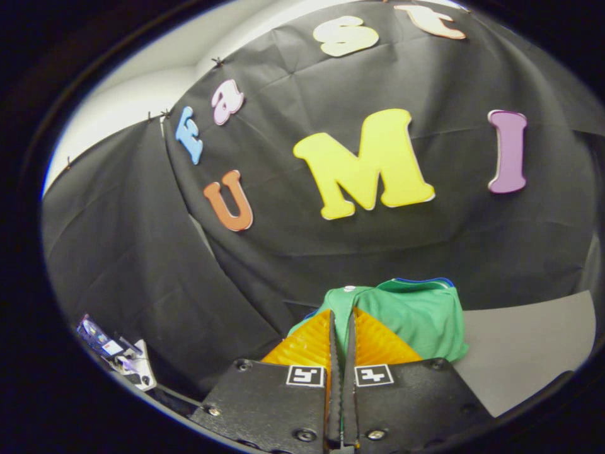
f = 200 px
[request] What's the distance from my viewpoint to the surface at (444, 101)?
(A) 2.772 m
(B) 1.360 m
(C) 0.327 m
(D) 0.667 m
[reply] (C) 0.327 m
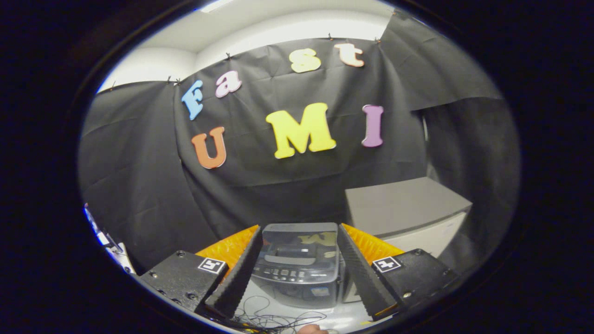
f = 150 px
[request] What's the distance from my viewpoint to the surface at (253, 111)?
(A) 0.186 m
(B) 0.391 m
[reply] (B) 0.391 m
